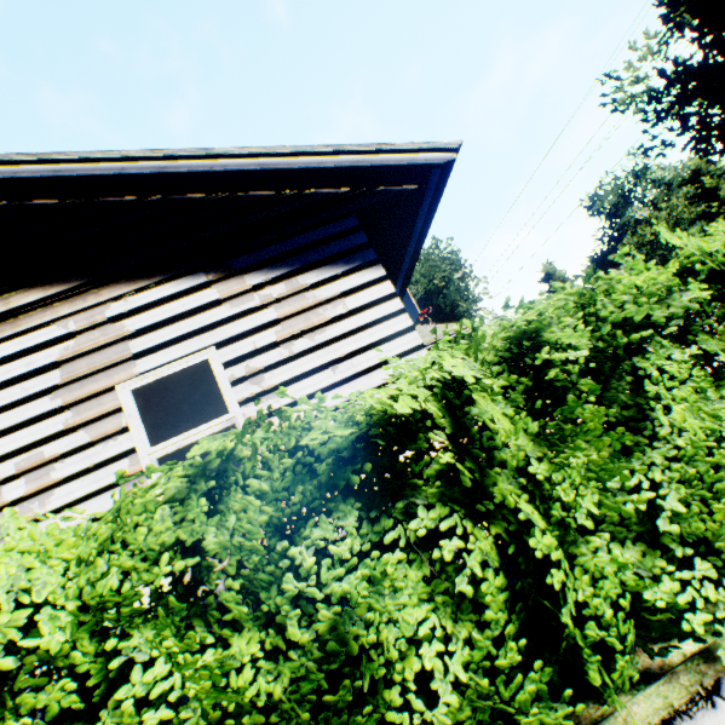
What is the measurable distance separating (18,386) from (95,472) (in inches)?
47.5

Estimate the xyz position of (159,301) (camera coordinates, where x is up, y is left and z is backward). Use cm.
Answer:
(67, 222, -428)

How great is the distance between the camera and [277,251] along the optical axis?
454cm

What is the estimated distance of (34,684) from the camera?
6.09 ft

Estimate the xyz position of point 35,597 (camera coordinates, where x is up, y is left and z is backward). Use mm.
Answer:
(-1144, 1594, -1920)

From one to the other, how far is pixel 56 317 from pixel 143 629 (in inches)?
139

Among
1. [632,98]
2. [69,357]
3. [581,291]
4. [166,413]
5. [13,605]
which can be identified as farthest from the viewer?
[166,413]

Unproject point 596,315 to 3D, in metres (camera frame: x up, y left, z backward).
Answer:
(0.32, -1.58, -2.58)

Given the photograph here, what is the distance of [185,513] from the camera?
2.07 metres

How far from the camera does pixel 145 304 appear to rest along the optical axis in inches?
168

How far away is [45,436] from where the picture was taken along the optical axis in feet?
12.6

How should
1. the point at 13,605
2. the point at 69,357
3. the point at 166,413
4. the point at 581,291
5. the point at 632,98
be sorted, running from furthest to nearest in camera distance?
the point at 166,413 → the point at 632,98 → the point at 69,357 → the point at 581,291 → the point at 13,605

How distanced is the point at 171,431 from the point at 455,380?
7927 mm

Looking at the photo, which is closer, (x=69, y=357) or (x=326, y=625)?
(x=326, y=625)

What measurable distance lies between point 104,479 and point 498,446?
366cm

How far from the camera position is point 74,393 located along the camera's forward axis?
397cm

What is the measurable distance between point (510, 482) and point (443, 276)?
86.7ft

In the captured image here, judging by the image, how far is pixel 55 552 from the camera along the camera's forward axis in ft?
6.76

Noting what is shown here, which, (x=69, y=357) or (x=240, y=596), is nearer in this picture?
(x=240, y=596)

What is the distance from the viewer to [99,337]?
13.6ft

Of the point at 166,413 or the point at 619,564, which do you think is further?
the point at 166,413

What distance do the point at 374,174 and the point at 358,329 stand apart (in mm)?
1909

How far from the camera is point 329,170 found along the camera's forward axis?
4.32 m
